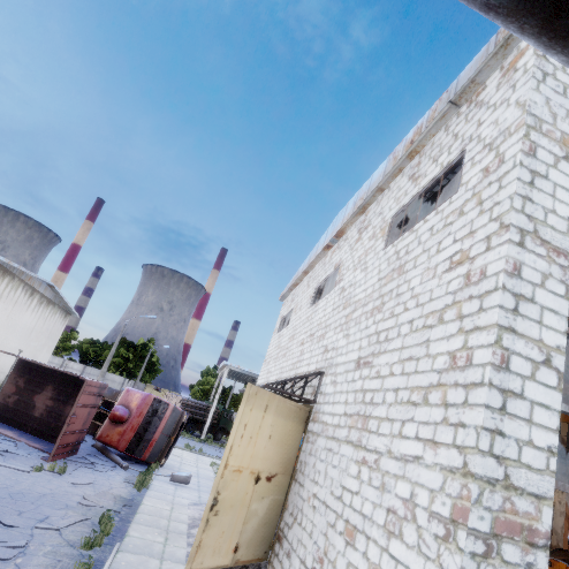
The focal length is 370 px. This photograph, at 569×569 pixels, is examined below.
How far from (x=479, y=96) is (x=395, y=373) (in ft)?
18.9

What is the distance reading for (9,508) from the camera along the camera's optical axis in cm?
859

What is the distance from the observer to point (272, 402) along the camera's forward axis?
8783 mm

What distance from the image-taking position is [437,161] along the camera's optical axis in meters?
8.27

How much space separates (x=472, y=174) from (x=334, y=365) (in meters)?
5.47

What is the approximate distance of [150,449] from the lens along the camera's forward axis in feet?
57.4

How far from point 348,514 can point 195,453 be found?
937 inches

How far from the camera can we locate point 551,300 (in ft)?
15.5

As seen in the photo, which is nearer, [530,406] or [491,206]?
[530,406]

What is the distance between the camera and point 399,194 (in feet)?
32.5

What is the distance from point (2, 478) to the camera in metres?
10.4

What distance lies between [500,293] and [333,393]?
5227 millimetres

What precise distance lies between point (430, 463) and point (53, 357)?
57951mm

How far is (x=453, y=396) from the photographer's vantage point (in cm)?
463

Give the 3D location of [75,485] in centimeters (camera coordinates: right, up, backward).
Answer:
(-665, -647, -1162)

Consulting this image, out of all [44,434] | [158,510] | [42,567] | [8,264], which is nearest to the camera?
[42,567]

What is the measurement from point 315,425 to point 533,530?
591 centimetres

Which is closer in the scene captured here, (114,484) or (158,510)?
(158,510)

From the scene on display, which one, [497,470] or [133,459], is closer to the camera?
[497,470]

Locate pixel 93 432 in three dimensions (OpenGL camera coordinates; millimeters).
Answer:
(-10750, -8481, -20838)

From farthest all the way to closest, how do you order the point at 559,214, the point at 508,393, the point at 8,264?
the point at 8,264
the point at 559,214
the point at 508,393

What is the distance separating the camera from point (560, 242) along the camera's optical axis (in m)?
5.07

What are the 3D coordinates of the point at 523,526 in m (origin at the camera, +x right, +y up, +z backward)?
(2.65, -2.68, -3.72)
